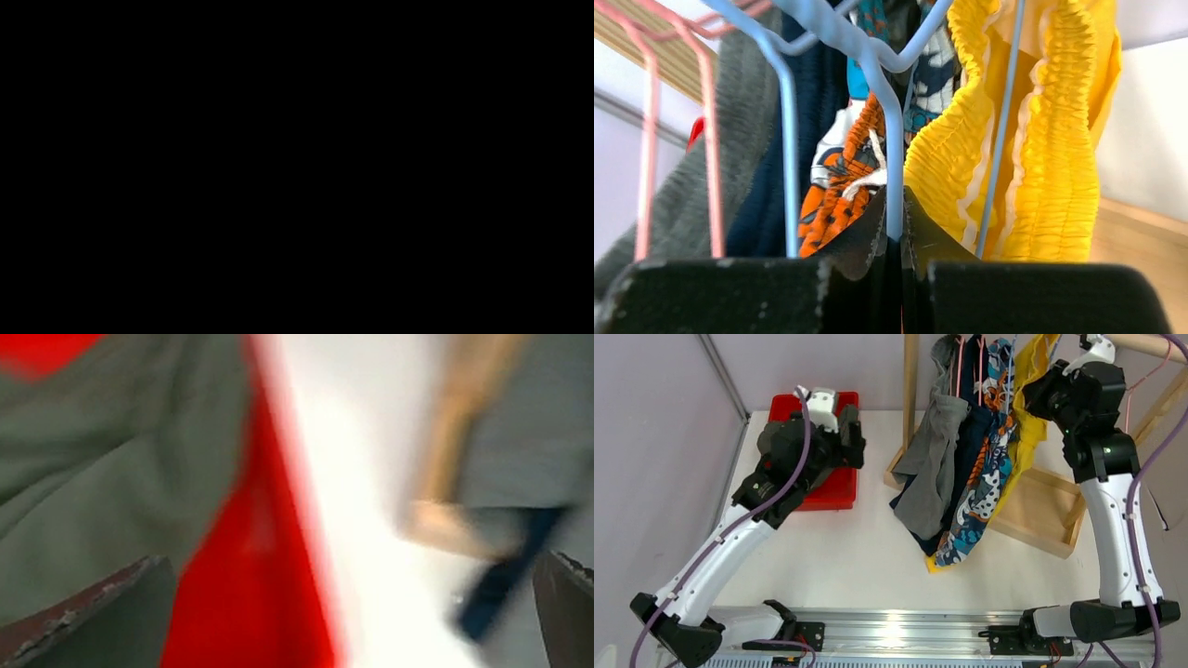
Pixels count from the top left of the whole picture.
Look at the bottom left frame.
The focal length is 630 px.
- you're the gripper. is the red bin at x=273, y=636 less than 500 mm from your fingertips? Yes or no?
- Yes
